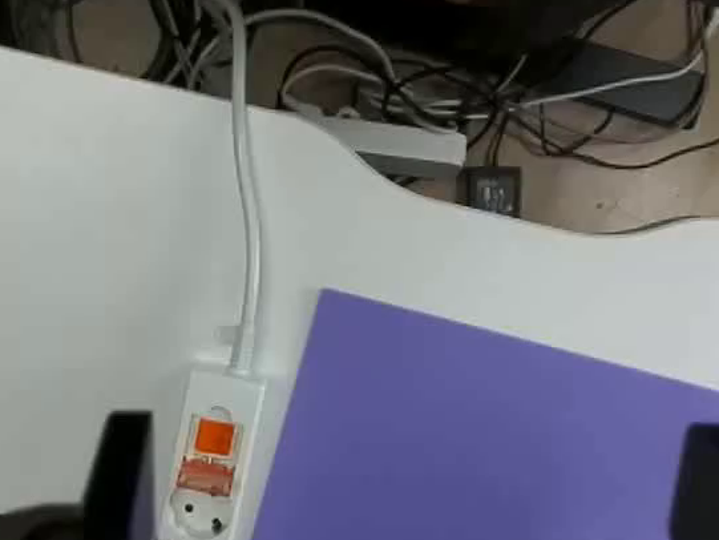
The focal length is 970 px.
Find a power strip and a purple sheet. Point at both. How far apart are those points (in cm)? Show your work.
Power strip: pixel (200, 518), depth ≈ 60.9 cm
Purple sheet: pixel (477, 454), depth ≈ 62.3 cm
Offset in the image plane ≈ 18.1 cm
Depth offset = 62.3 − 60.9 = 1.4 cm
Distance = √(offset in the image plane² + depth offset²) = √(18.1² + 1.4²) = 18.2 cm
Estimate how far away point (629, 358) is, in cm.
61.2
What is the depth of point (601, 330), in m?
0.609
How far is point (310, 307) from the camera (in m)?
0.612
